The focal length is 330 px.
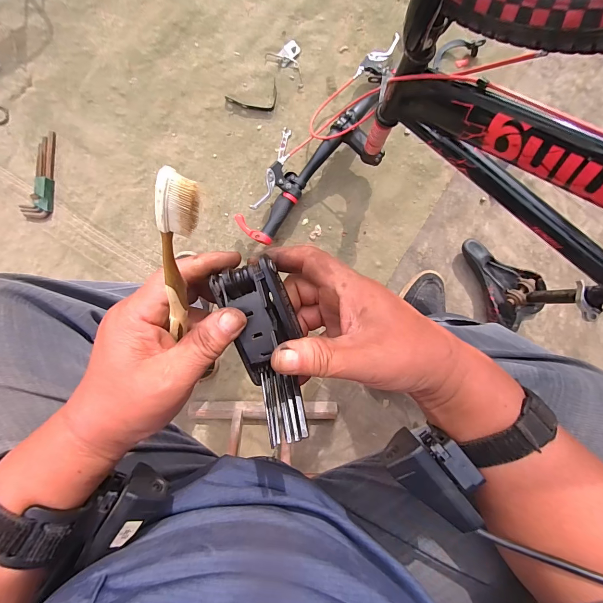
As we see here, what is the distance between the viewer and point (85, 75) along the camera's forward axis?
2.153 ft

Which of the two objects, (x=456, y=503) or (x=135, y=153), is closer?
(x=456, y=503)

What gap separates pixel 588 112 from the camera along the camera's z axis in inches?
28.90

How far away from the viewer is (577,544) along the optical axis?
19.8 cm

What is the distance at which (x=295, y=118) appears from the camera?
2.266 ft

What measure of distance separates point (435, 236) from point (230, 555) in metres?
0.693

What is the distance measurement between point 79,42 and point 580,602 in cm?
103.5

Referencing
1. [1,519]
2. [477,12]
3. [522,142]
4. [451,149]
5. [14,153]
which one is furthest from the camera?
[14,153]

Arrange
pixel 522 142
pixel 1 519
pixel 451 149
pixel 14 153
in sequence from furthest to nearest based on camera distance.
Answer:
1. pixel 14 153
2. pixel 451 149
3. pixel 522 142
4. pixel 1 519

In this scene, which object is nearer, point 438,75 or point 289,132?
point 438,75

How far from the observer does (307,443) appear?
0.740 meters

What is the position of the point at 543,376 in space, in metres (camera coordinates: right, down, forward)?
(0.226, 0.070, 0.305)

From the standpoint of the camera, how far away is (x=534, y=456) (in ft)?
0.677

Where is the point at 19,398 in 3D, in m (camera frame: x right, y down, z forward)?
(-0.233, 0.081, 0.271)

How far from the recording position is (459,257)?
731mm

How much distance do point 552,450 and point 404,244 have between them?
1.874 feet

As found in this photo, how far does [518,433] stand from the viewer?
20.8 centimetres

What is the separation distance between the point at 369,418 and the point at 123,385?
65.0cm

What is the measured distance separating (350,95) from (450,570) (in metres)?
0.790

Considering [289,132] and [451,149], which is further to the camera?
[289,132]

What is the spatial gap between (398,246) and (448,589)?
23.13 inches

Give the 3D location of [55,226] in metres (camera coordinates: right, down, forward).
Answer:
(-0.520, -0.159, 0.690)

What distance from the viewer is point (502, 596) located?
270mm
